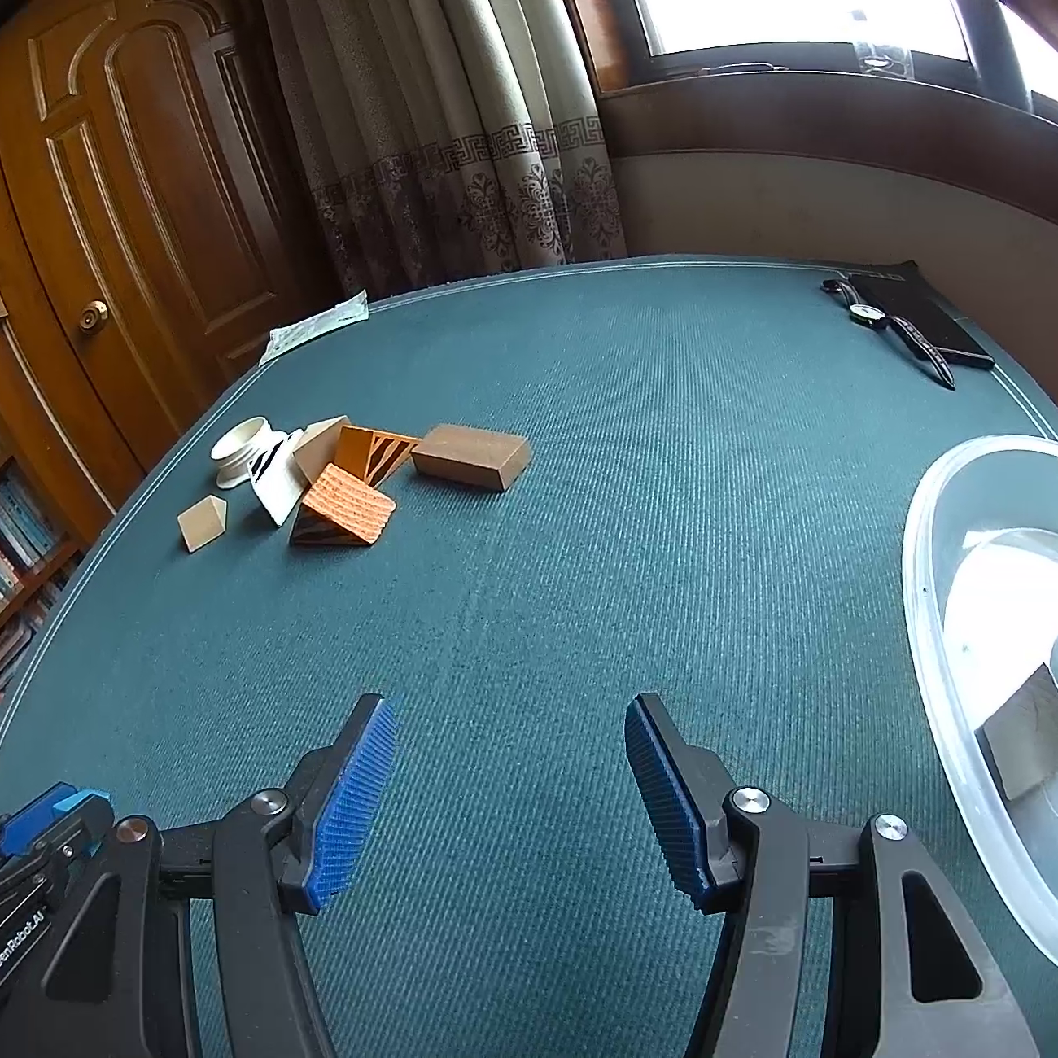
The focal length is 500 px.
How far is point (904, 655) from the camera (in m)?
0.132
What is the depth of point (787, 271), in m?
0.366
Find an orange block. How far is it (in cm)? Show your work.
Pixel: (340, 512)
Opposite edges: (324, 544), (361, 480)
Size in the image = √((361 − 324)² + (544 − 480)²) = 74 px
Real size ≈ 3.7 cm
Distance = focal length × real size ÷ size in the image = 500 × 3.7 ÷ 74 = 25.0 cm
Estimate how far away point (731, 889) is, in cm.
6.1
